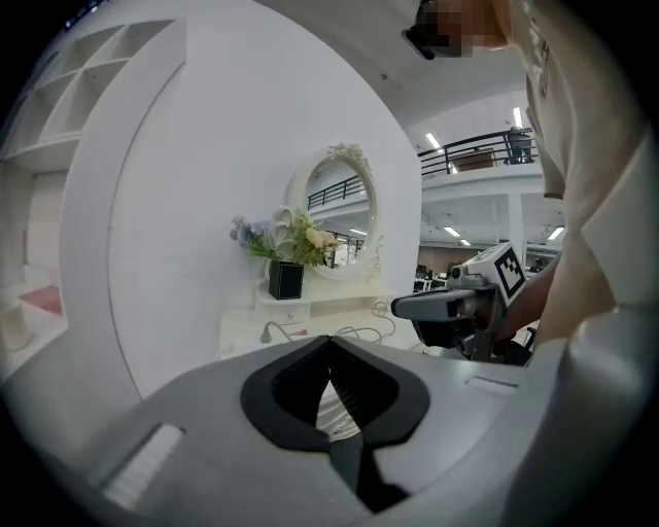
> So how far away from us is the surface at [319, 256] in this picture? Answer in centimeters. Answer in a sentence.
The z-distance from the camera to the surface at [319, 256] is 59.8 cm.
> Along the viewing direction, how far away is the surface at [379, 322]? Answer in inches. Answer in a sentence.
From where the picture was taken, the surface at [379, 322] is about 24.5 in away.
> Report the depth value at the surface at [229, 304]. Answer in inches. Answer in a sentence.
Measured from the camera, the surface at [229, 304] is 21.6 in away.
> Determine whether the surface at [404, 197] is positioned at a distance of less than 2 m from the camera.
yes
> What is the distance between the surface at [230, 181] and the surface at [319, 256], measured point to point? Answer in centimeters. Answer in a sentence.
distance from the surface at [230, 181] to the surface at [319, 256] is roughly 46.5 cm
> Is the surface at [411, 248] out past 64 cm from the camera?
yes
